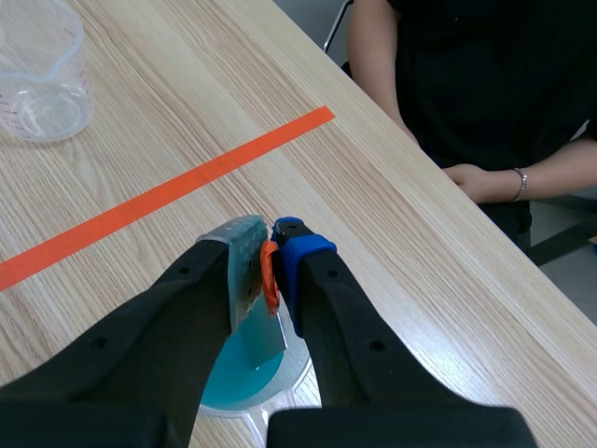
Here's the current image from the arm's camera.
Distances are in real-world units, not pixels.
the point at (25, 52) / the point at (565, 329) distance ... 56.8 centimeters.
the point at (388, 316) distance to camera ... 32.5 centimeters.
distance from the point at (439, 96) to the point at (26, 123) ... 51.4 centimeters.
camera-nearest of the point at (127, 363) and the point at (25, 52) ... The point at (127, 363).
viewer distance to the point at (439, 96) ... 55.2 centimeters.
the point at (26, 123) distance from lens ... 27.9 centimeters.
